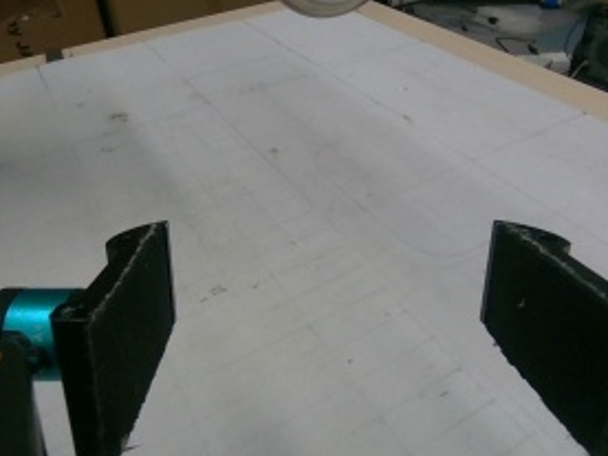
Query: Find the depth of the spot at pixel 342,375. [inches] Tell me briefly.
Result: The spot at pixel 342,375 sits 8.8 inches from the camera.
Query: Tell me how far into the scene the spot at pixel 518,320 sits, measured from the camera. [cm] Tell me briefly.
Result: Along the camera's viewing axis, the spot at pixel 518,320 is 9.3 centimetres out.
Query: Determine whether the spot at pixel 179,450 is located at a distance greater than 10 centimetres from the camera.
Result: Yep.
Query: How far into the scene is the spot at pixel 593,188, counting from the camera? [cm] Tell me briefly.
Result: The estimated depth of the spot at pixel 593,188 from the camera is 32.9 centimetres.
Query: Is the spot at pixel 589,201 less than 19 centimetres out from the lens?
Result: Nope.
